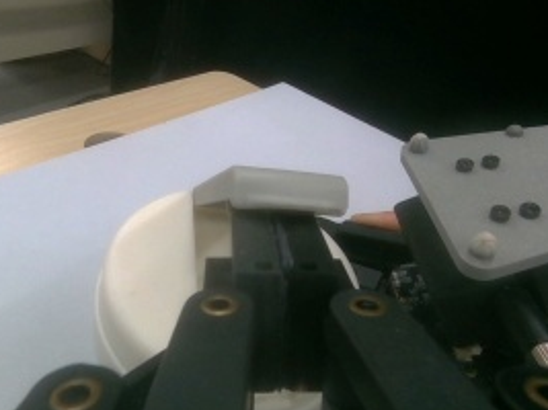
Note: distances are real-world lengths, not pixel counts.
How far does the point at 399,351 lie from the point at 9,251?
264 millimetres

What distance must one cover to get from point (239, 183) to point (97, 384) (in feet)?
0.170

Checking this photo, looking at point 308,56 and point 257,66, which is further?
point 257,66

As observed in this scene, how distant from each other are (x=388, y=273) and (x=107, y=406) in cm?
13.6

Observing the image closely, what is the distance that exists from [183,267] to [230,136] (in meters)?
0.329

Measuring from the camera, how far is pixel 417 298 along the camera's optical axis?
6.17 inches

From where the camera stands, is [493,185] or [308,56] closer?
[493,185]

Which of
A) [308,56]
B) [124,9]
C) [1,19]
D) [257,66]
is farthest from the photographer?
[124,9]

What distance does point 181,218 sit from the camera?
133 millimetres

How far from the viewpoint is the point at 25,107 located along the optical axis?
5.280ft

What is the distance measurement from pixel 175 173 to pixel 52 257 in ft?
0.418

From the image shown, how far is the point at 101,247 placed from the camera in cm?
27.9

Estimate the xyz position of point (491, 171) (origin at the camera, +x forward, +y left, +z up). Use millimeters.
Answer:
(127, -58, 9)

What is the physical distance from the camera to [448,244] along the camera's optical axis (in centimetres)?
10.6

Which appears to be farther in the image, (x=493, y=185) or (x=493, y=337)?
(x=493, y=185)

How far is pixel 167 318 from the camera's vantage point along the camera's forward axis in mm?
93

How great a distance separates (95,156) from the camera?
353mm

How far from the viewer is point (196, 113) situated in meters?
0.452

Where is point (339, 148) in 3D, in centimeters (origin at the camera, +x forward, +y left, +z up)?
(46.0, -6.4, 5.7)

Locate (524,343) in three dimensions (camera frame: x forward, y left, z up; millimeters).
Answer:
(88, -46, -26)

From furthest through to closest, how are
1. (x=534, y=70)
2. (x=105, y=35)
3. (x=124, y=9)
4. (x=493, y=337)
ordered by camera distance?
(x=105, y=35)
(x=124, y=9)
(x=534, y=70)
(x=493, y=337)

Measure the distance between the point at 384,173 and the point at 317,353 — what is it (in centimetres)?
37.8

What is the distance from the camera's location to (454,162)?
13.3 centimetres
